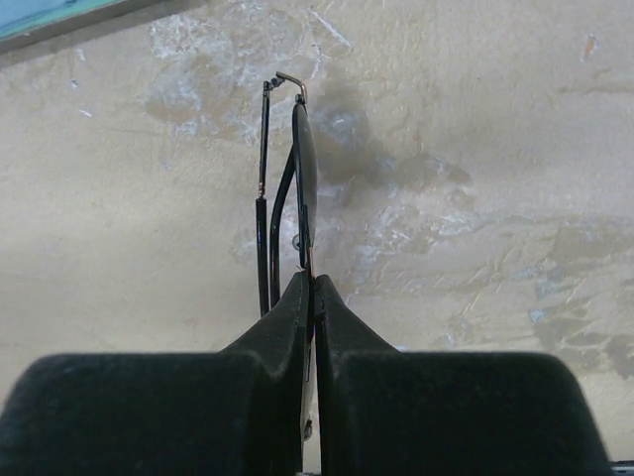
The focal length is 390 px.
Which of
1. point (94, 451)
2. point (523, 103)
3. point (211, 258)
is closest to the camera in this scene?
point (94, 451)

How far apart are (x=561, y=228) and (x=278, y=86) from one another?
14.9 centimetres

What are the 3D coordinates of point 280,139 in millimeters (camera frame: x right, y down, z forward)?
(-20, -48, 182)

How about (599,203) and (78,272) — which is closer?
(599,203)

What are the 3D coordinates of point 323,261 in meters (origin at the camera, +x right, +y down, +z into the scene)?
(0.000, 0.010, 0.207)

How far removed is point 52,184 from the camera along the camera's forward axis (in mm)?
204

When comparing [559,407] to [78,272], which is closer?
[559,407]

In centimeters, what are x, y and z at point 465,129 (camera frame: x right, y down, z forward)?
(6.3, -5.0, 17.1)

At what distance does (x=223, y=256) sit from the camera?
21.2 centimetres

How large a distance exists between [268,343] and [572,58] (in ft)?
0.540

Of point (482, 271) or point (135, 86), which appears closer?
point (135, 86)

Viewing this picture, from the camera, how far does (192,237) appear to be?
0.209 m

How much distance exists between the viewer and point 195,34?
0.166m

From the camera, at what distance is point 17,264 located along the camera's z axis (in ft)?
0.752

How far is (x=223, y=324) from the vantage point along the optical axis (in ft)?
0.762

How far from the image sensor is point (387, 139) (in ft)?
0.579

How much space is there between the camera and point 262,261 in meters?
0.207

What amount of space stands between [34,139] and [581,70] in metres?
0.255

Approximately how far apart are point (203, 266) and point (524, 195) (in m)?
0.168

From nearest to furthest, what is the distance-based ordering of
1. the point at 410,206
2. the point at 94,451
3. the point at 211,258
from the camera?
the point at 94,451
the point at 410,206
the point at 211,258

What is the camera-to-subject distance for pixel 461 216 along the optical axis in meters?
0.189

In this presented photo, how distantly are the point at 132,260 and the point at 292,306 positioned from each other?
0.492 feet

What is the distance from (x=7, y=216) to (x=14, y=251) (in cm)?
2.2
